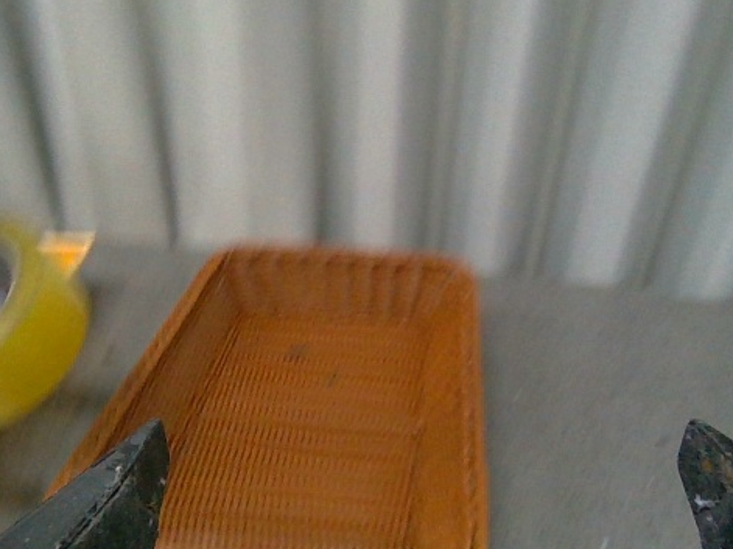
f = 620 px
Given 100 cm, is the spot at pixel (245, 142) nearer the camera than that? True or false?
True
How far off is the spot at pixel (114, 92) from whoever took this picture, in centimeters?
Looks like 64.5 cm.
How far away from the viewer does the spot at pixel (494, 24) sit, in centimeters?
About 60.0 cm.
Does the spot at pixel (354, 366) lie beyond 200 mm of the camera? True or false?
True
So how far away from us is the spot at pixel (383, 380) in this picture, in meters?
It's 0.513 m away.
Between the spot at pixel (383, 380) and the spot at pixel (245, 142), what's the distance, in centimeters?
Just about 30.0 cm.
